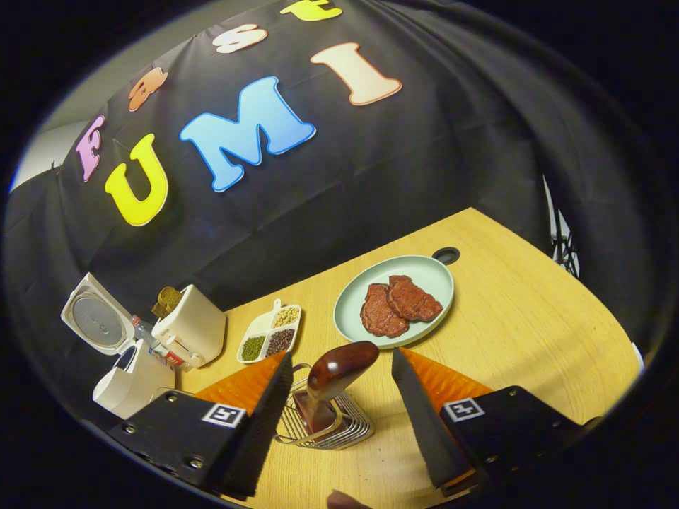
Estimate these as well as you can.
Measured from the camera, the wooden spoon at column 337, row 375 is 4.5 inches away.
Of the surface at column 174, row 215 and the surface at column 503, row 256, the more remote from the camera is the surface at column 174, row 215.
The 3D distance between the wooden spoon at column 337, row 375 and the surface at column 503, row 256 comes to 13.9 inches.
